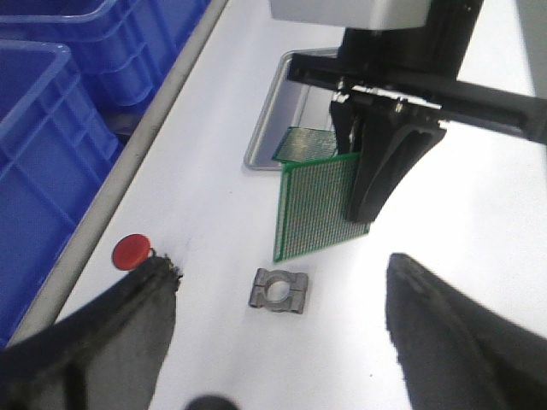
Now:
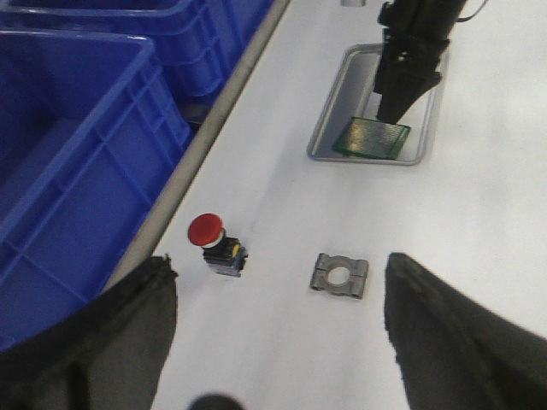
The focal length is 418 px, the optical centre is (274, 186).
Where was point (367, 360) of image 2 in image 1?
[308, 379]
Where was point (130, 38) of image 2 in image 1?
[44, 45]
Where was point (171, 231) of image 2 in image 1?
[97, 255]
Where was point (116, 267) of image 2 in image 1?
[35, 298]
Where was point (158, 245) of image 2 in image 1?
[84, 271]
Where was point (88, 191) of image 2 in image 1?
out of view
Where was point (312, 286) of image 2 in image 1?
[250, 304]
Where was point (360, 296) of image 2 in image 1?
[300, 312]
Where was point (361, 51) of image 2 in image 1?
[296, 58]
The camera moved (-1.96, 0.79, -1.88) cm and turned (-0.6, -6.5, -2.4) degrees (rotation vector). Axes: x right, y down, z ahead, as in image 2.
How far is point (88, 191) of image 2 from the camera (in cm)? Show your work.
Match in image 1: out of view, so can't triangulate
Depth by eye: about 43.8 cm
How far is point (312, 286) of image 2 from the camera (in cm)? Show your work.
Match in image 1: (250, 304)
Lens distortion: small
Without the rotation = (250, 304) rotated by (0.6, 6.5, 2.4) degrees = (293, 299)
Parallax in x = 293 - 312 = -19 px
Pixels from centre = 293 - 274 = 19 px
Depth = (focal length * move right - pixels from centre * move ahead) / parallax = (418 * (-1.96) - 19 * (-1.88)) / (-19) = (-819.28 - (-35.72)) / (-19) = -783.56 / (-19) = 41.2 cm
